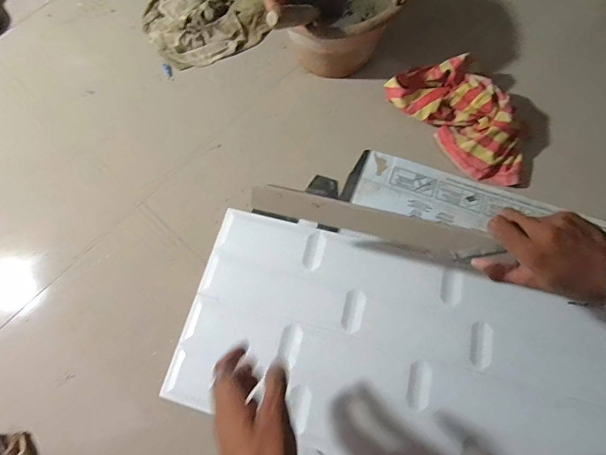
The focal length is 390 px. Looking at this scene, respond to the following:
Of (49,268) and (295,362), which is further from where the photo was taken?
(49,268)

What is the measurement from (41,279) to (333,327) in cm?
48.3

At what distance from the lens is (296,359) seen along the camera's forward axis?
563 millimetres

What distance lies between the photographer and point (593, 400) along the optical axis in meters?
0.553

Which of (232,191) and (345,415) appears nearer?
(345,415)

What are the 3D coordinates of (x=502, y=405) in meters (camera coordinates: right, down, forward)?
(0.260, 0.232, 0.549)

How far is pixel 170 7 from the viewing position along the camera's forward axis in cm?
81.8

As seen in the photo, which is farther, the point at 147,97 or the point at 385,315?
the point at 147,97

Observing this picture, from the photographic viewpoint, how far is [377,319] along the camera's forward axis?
59.0 centimetres

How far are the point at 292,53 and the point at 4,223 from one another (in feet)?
2.070

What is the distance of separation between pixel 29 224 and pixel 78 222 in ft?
0.296

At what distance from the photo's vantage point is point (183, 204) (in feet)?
2.200

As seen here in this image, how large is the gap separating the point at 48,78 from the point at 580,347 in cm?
104.7

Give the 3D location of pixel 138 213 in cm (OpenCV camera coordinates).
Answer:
(-28.8, -2.5, 66.6)

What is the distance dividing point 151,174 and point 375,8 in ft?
1.742

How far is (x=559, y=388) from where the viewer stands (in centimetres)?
56.0

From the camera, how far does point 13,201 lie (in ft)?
2.239

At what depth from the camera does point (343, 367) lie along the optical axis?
566 mm

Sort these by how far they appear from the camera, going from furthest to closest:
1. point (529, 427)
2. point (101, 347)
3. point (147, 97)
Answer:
point (147, 97) → point (101, 347) → point (529, 427)

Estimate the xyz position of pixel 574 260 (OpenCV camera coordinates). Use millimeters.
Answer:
(267, 31, 406)

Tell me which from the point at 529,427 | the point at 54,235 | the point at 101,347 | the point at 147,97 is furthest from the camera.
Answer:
the point at 147,97

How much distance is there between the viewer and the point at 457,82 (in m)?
0.693

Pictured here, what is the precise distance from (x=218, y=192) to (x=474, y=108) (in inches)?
18.35
